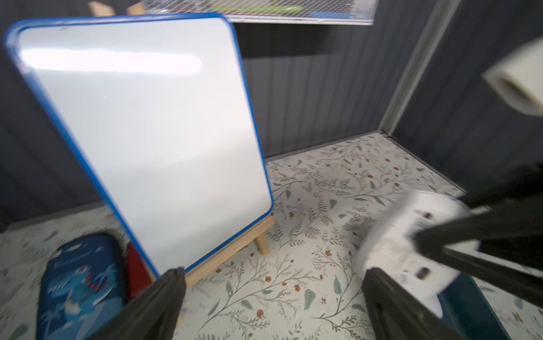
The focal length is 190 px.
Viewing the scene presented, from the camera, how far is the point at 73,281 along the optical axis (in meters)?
0.31

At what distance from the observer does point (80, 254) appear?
0.34 meters

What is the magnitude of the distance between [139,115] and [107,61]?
0.178ft

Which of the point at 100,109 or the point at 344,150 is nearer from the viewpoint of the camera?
the point at 100,109

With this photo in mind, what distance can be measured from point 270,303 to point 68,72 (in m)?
0.39

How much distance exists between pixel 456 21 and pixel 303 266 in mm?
767

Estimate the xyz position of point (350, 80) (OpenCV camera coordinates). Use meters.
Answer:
(0.252, -0.263, 0.601)

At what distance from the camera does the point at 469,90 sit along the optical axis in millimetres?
558

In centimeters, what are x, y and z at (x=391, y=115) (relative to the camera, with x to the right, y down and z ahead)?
(48.9, -20.7, 77.3)

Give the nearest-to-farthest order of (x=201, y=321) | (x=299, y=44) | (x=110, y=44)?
(x=110, y=44) < (x=201, y=321) < (x=299, y=44)

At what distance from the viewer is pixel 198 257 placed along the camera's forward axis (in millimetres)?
295

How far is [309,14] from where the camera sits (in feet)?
1.02

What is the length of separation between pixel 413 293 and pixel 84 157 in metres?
0.34

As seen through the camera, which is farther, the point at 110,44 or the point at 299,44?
the point at 299,44

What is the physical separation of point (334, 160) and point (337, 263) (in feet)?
1.05

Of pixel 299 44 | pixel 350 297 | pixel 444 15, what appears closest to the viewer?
pixel 350 297

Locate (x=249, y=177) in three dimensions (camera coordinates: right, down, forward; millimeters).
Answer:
(-36, 13, 325)

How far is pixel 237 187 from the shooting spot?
1.036ft

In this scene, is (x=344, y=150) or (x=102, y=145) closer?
(x=102, y=145)

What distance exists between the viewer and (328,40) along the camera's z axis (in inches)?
19.32

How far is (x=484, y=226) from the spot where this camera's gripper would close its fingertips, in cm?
13.6

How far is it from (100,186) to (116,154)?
0.04m

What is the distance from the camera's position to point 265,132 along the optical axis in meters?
0.58

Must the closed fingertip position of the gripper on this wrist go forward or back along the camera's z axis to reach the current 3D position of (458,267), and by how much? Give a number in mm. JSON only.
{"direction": "forward", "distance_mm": 38}

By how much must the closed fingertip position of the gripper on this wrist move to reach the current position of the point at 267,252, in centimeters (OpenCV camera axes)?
(-0.8, 10.9, 29.5)

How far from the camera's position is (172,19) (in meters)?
0.22

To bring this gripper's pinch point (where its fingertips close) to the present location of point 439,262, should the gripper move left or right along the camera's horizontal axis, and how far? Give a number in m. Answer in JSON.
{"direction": "right", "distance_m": 0.124}
